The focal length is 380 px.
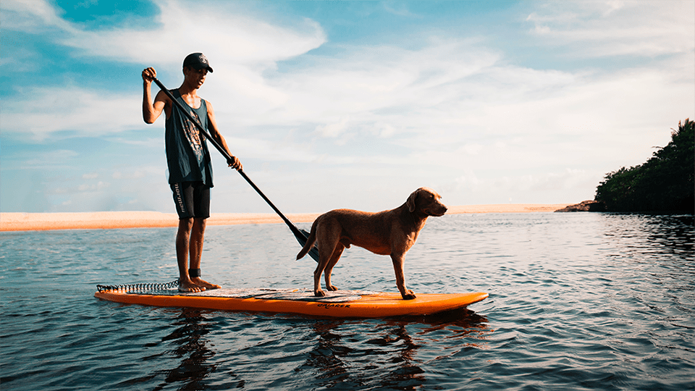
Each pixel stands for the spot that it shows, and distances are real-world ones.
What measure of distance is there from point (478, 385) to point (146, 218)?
272 feet

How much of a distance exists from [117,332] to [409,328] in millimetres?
4019

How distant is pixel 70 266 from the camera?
43.4 ft

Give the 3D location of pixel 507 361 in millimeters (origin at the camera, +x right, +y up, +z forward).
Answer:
(1636, -1695, 3906)

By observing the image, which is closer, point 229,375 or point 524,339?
point 229,375

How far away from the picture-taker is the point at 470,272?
10109 millimetres

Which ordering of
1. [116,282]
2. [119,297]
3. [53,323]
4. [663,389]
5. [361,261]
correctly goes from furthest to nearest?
[361,261]
[116,282]
[119,297]
[53,323]
[663,389]

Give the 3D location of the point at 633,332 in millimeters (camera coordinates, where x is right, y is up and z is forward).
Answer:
(3514, -1688, 4711)

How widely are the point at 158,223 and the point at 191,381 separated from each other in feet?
211

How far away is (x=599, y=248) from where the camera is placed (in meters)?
14.3

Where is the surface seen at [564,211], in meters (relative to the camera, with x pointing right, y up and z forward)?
(40.03, -3.01, 70.69)

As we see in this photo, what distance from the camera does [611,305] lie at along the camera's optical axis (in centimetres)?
606

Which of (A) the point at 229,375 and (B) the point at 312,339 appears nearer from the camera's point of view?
(A) the point at 229,375

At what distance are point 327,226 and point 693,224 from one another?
95.8 ft

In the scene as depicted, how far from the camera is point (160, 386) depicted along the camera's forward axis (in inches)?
138

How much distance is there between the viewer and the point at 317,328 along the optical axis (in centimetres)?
527

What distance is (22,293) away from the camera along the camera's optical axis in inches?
335

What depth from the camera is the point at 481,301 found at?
21.8 feet

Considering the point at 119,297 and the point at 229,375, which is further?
the point at 119,297

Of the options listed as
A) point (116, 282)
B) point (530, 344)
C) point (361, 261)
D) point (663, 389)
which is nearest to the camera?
point (663, 389)

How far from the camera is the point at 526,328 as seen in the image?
4.99 meters

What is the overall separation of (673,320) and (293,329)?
204 inches

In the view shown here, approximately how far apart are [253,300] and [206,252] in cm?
1261
